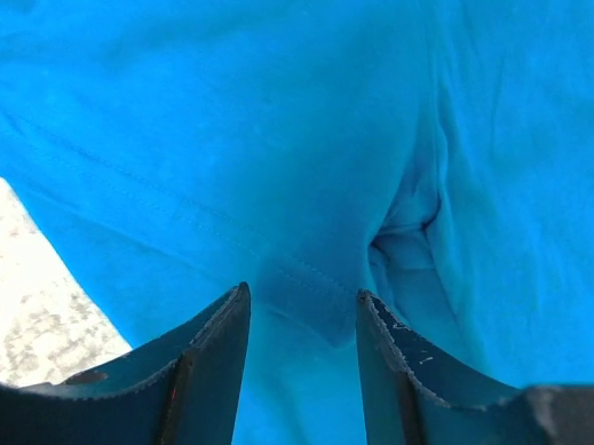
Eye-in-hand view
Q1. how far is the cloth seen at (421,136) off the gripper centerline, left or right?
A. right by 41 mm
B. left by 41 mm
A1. A

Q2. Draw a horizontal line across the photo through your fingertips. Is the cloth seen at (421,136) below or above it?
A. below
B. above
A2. B

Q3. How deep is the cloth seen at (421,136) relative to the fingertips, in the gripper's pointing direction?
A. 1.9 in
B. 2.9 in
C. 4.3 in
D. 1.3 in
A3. A

